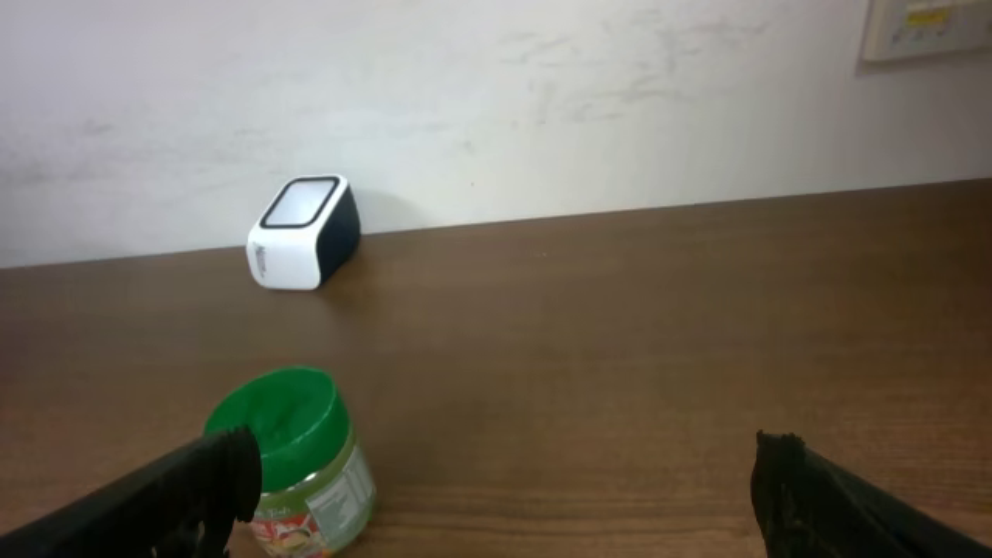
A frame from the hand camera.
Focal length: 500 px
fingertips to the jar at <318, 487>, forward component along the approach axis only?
around 10.6 centimeters
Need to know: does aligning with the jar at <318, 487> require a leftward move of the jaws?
yes
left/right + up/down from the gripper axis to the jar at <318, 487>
left: 8.4 centimeters; down: 12.2 centimeters
